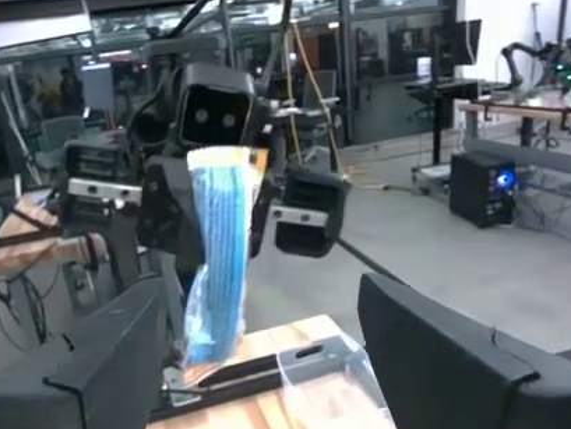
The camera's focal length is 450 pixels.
Operator: depth check: the held bar at <219, 257> beyond the spot at <390, 336>? Write 1 for yes and 0 for no.
Robot: 1
Operator: The spot at <427, 207> or the spot at <346, 3>, which one's closer?
Robot: spot at <427, 207>
Operator: How far does the spot at <325, 94> lie from the point of view of this shot? [metres] Round it. Digits only.
Robot: 5.5
